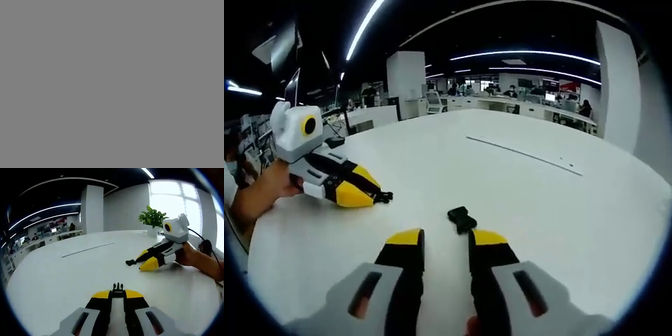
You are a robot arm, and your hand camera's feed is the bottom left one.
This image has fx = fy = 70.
camera range to the spot at pixel <90, 295> - 11 centimeters.
depth of the spot at pixel <166, 269> - 17 centimeters.
depth reading for the spot at pixel <104, 197> - 325 centimeters.
the spot at pixel <143, 284> depth value - 13 centimeters.
